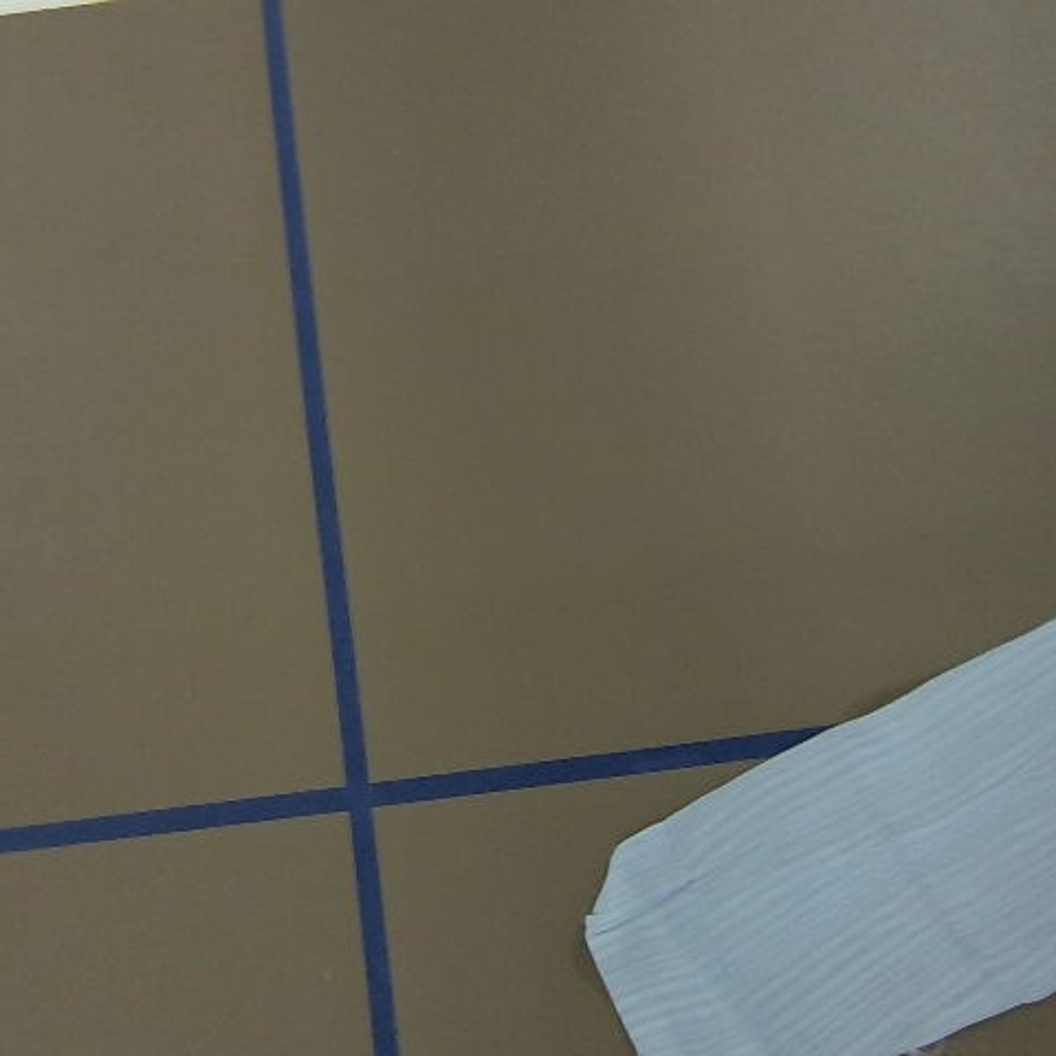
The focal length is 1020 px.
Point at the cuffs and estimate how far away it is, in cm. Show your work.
Location: (885, 905)
Edges: (864, 717), (1035, 999)
Span in the image = sqrt((1035 - 864)^2 + (999 - 717)^2) = 330 px
Real span: about 12.5 cm
Depth = focal length * real span / span in the image = 1020 * 12.5 / 330 = 38.6 cm
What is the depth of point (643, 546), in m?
0.439
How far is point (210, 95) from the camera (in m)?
0.483
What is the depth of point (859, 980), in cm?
40.2
